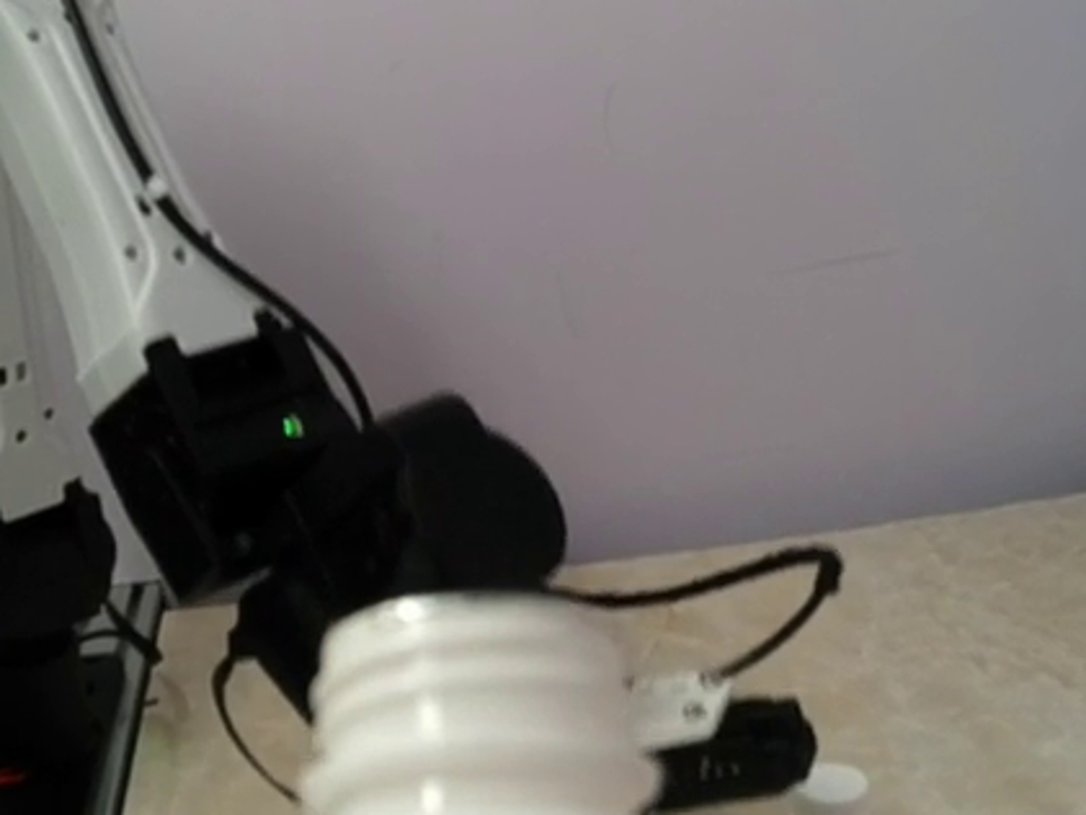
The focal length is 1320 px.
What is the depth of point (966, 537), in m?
0.837
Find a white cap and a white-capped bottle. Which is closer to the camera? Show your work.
White cap: pixel (834, 800), depth ≈ 47.4 cm
White-capped bottle: pixel (478, 782), depth ≈ 7.7 cm
Compare the depths: 7.7 < 47.4
Closer: white-capped bottle
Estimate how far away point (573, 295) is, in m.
0.860
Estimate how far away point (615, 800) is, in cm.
8.1
